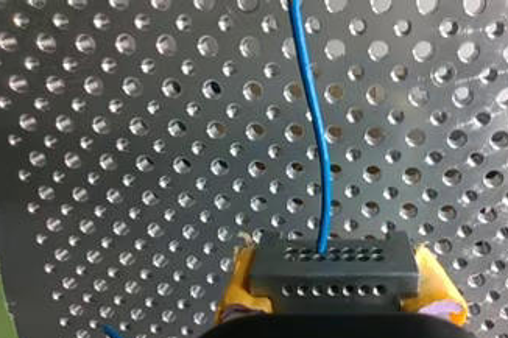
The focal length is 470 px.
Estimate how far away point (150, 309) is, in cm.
29.1
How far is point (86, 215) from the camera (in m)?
0.267
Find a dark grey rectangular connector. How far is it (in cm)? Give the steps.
Position in the image: (354, 279)
Opposite edges: (251, 272), (416, 272)
Size in the image = 416 - 251 = 165 px
True size ≈ 4.1 cm
Depth = focal length * true size / size in the image = 470 * 4.1 / 165 = 11.7 cm
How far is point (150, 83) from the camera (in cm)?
23.1
